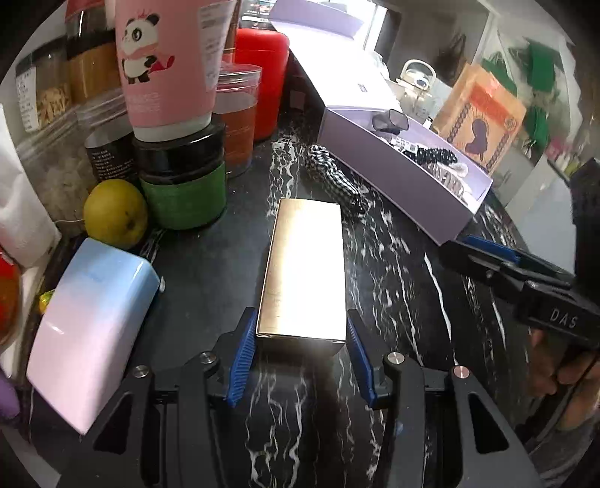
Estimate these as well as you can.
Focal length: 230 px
Query: Which would the camera see as farther away: the spot at pixel 134,280 or the spot at pixel 413,123?
Result: the spot at pixel 413,123
Query: Order the spot at pixel 461,154 and the spot at pixel 358,175 by distance to the camera: which is closest?
Result: the spot at pixel 358,175
Query: Guess how far the spot at pixel 213,359 is from the lens. Round it.
Result: 8 cm
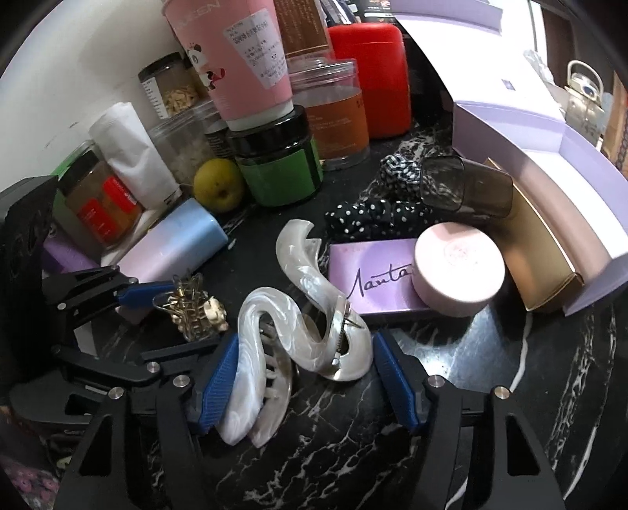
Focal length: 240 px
Query: Which would the camera see as farther away: the spot at pixel 499,209 or the spot at pixel 152,184?
Result: the spot at pixel 152,184
Query: Order the spot at pixel 466,381 and the spot at pixel 174,262 by distance to the camera: which is closest?
Result: the spot at pixel 466,381
Query: Guess how far the spot at pixel 361,129 is from the lens. Round it.
Result: 21 cm
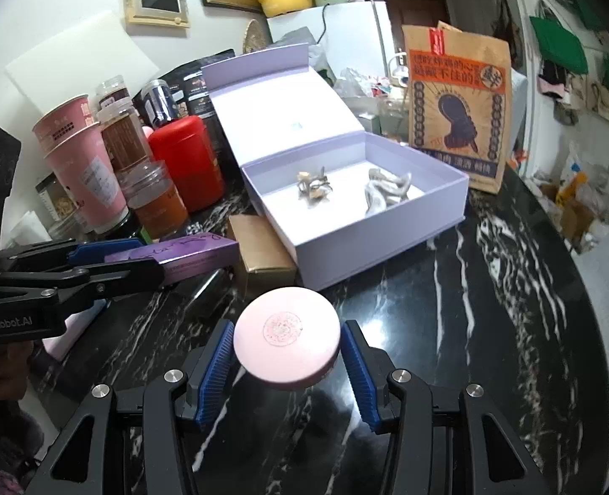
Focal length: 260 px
Query: Which would the camera see as farther away: the spot at pixel 372,103 or the spot at pixel 236,455?
Result: the spot at pixel 372,103
Query: Order the spot at pixel 380,116 and the spot at pixel 335,194 by distance to the camera: which is closest?
Result: the spot at pixel 335,194
Query: Guess how far the spot at pixel 294,187 is from the lens. Round it.
Result: 40 cm
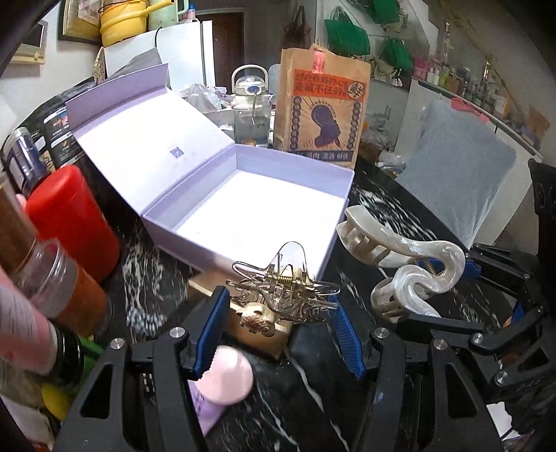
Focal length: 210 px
Query: Which would the camera see as farther away: the spot at pixel 261,55 or the spot at pixel 249,413?
Result: the spot at pixel 261,55
Query: Order the spot at pixel 219,79 and the spot at pixel 196,328 by distance to the camera: which is closest?
Result: the spot at pixel 196,328
Query: Guess how far the spot at pixel 219,233 is from the lens. Round it.
Result: 29 cm
